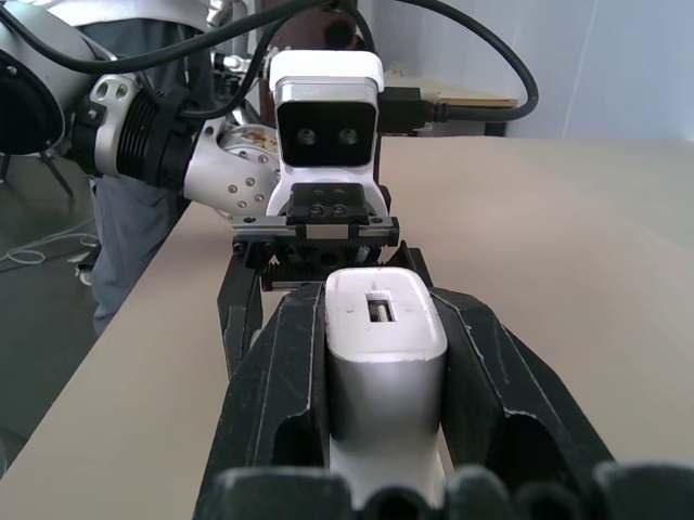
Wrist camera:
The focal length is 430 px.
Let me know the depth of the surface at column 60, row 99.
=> Approx. 23.4 cm.
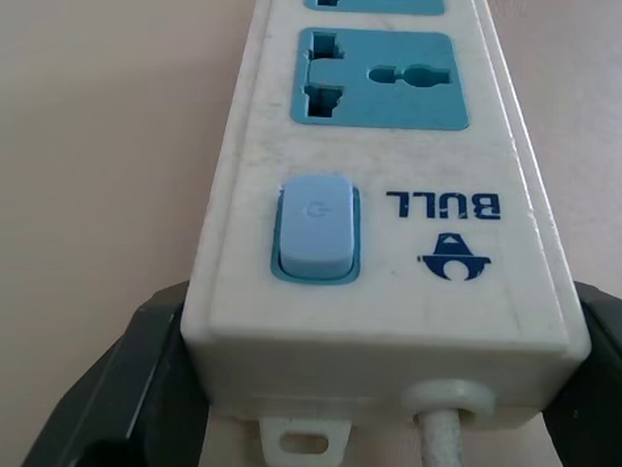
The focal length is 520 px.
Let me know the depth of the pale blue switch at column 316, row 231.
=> Approx. 7.7 cm.
